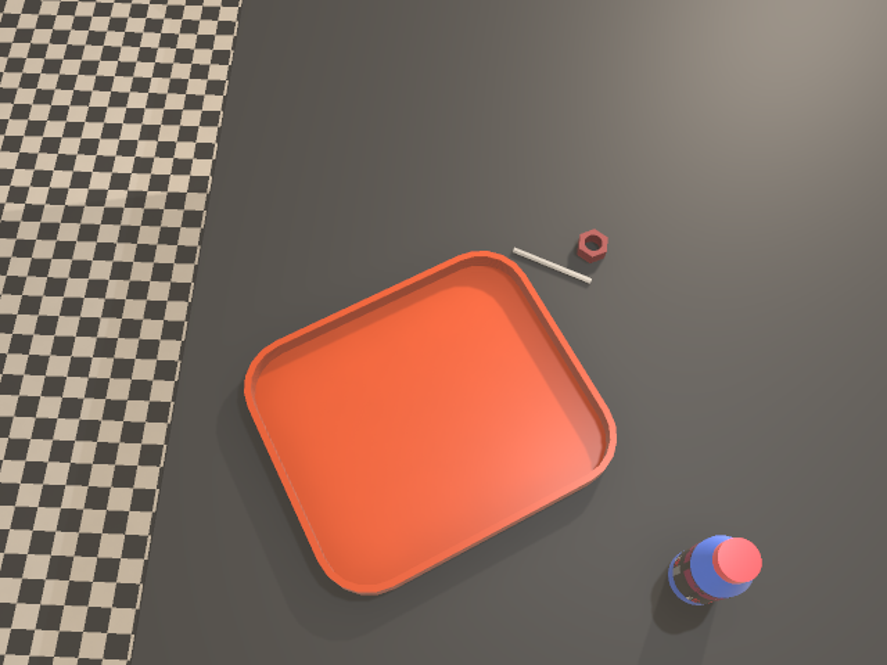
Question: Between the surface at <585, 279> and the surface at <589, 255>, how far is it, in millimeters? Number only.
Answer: 22

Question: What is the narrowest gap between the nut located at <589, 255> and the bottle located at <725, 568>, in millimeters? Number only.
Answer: 270

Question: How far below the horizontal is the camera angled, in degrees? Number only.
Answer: 68

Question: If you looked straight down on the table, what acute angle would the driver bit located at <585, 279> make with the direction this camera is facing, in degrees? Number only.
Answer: 65

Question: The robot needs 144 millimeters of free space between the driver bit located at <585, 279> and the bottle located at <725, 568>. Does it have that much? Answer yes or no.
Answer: yes

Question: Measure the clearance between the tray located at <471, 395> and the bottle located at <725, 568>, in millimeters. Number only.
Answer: 88

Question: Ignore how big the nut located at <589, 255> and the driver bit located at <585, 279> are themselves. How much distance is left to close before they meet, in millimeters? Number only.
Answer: 15

